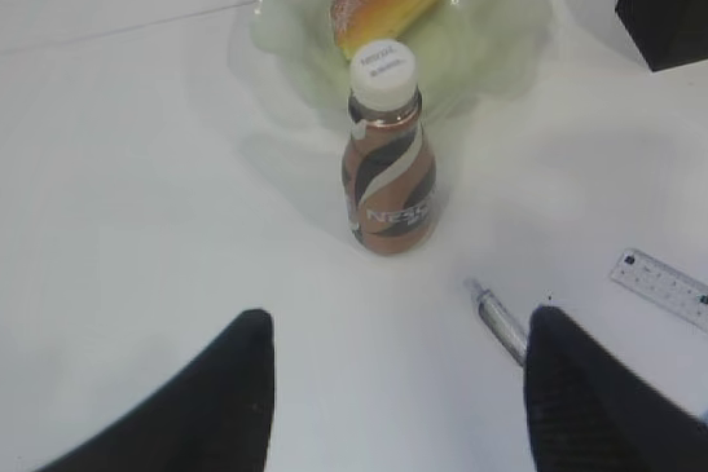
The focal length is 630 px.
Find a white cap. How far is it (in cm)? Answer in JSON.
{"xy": [382, 65], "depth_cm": 29.8}
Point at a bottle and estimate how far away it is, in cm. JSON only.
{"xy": [388, 167], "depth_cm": 34.2}
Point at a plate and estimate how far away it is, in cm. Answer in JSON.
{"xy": [474, 44], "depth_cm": 51.7}
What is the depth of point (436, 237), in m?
0.437
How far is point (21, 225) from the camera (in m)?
0.451
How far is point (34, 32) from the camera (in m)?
0.542
